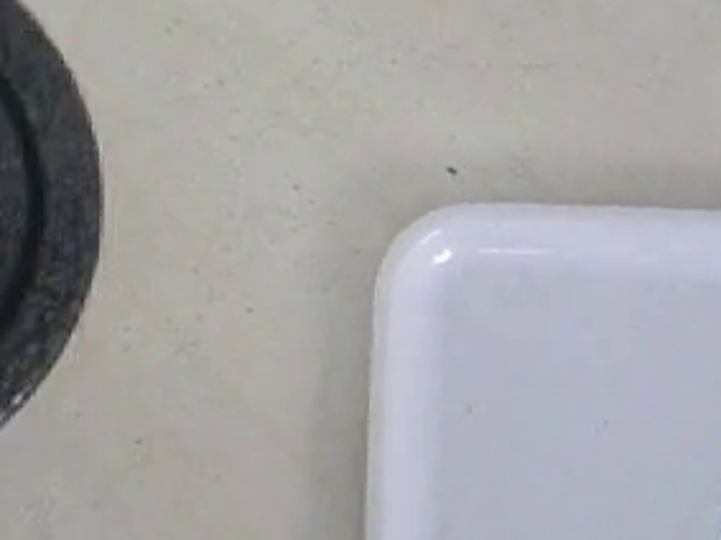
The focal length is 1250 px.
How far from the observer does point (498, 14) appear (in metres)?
0.431

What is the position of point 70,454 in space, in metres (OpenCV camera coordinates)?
(-0.094, 0.060, 0.406)

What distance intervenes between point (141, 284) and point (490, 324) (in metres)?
0.115

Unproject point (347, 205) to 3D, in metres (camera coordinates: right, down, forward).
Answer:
(-0.004, -0.022, 0.419)

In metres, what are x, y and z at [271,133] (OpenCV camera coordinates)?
(-0.030, -0.047, 0.427)

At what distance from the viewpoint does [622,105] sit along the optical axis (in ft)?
1.374

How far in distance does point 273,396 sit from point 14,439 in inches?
3.42

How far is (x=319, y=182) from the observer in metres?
0.421

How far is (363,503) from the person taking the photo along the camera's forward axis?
395 mm

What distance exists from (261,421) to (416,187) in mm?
92

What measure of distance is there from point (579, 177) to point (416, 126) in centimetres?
5.5

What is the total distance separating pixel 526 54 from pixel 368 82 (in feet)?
0.175

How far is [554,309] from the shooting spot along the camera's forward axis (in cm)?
40.3

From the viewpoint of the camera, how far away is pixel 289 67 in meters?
0.433

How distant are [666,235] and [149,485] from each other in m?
0.179

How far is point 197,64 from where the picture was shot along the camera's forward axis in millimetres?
436

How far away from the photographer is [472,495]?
391mm

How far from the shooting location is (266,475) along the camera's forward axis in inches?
15.71
